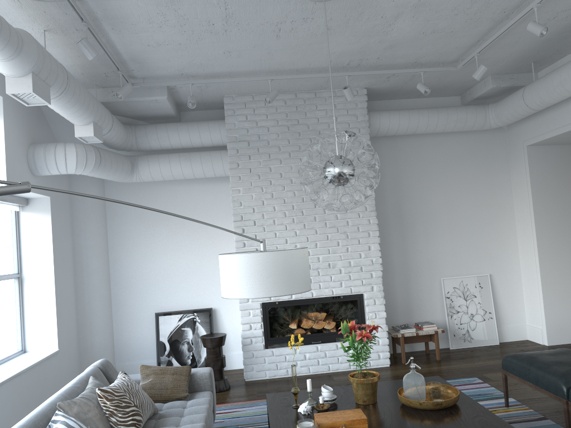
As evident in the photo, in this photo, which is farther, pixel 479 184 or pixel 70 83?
pixel 479 184

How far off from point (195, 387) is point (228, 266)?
79.0 inches

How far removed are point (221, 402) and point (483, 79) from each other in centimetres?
464

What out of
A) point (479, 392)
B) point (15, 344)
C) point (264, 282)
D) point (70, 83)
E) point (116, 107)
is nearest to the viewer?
point (264, 282)

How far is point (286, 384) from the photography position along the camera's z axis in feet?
17.1

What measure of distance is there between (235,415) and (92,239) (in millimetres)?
2748

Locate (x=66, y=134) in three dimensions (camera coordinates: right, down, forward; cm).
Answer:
(-241, -87, 543)

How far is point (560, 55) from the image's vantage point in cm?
520

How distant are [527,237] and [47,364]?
564 centimetres

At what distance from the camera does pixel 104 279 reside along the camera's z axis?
5.88 meters

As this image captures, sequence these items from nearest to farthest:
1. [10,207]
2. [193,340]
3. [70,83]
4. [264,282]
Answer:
[264,282], [70,83], [10,207], [193,340]

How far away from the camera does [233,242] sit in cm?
613

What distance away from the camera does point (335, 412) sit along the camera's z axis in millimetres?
2859

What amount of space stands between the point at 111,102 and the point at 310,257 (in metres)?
2.70

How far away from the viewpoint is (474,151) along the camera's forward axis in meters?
6.46

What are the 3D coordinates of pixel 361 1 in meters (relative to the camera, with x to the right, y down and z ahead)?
(0.56, -1.57, 3.65)

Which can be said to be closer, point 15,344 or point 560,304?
point 560,304

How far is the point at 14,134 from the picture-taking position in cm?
442

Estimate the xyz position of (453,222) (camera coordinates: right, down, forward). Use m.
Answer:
(2.17, 0.10, 6.37)

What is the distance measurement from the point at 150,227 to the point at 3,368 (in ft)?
7.41

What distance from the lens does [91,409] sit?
2895 mm

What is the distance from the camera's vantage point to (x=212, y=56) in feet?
14.7

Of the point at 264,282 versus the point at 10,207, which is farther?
the point at 10,207
